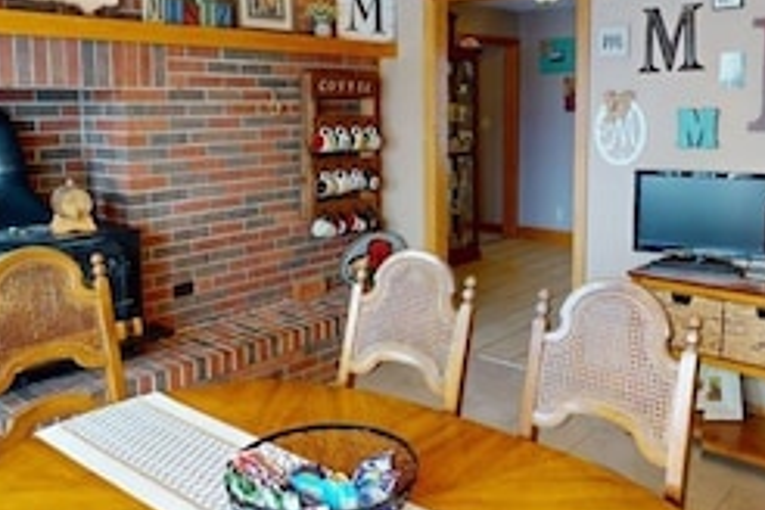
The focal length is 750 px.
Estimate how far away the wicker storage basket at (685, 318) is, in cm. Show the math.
Edge pixels: (660, 302), (723, 302)
Physical size ≈ 23.9 cm
Size in the image = 723 - 660 = 63 px
Distance = focal length · physical size / size in the image = 750 · 23.9 / 63 = 284.5 cm
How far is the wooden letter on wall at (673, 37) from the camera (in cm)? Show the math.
Edge pixels: (685, 3), (685, 71)
Physical size ≈ 29.5 cm
Size in the image = 71 - 3 = 68 px
Distance = focal length · physical size / size in the image = 750 · 29.5 / 68 = 325.4 cm
